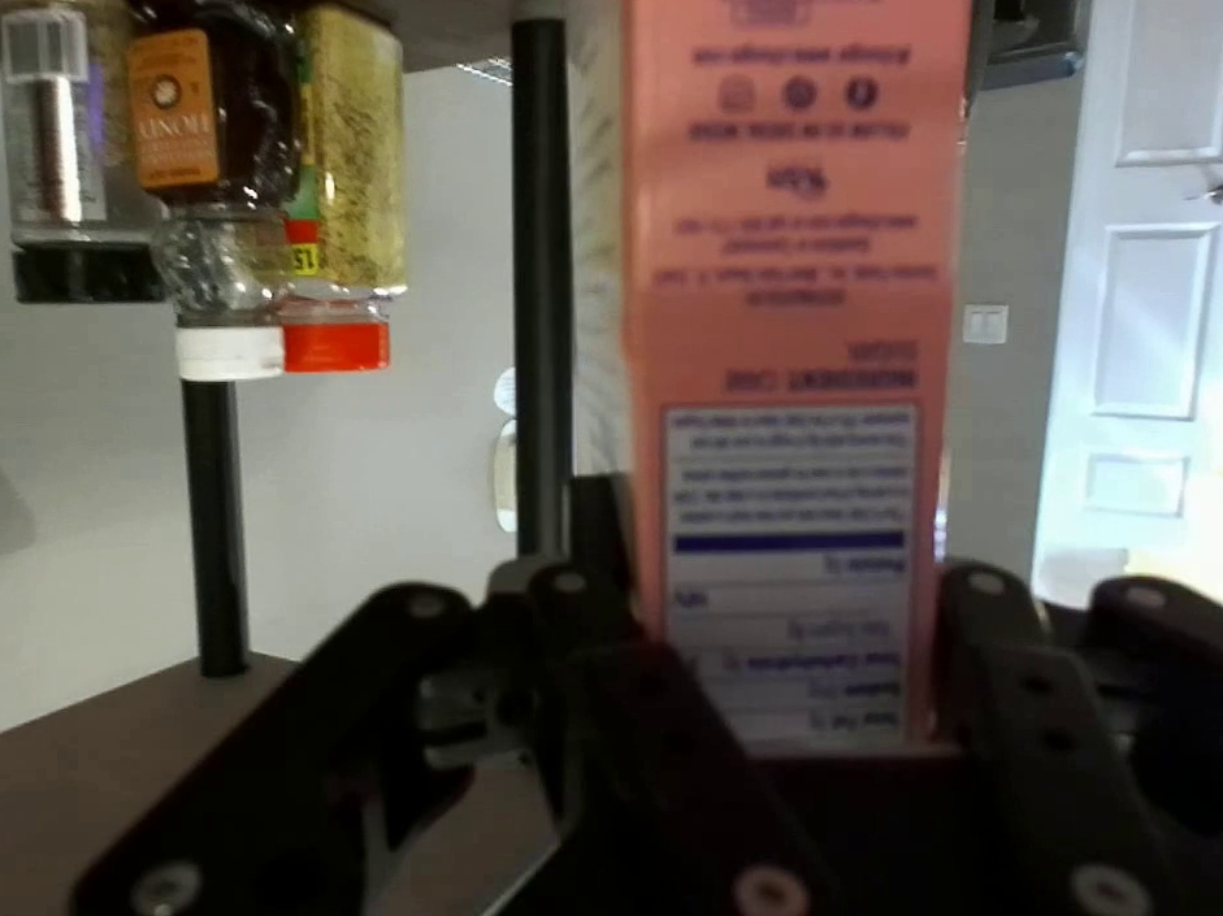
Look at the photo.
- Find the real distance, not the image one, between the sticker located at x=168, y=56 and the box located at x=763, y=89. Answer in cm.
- Somewhere around 29.3cm.
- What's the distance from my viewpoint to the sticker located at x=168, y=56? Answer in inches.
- The sticker located at x=168, y=56 sits about 13.2in away.
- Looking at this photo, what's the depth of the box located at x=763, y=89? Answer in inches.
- It's about 4.3in away.
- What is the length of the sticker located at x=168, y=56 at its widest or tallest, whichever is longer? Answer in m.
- 0.052m.
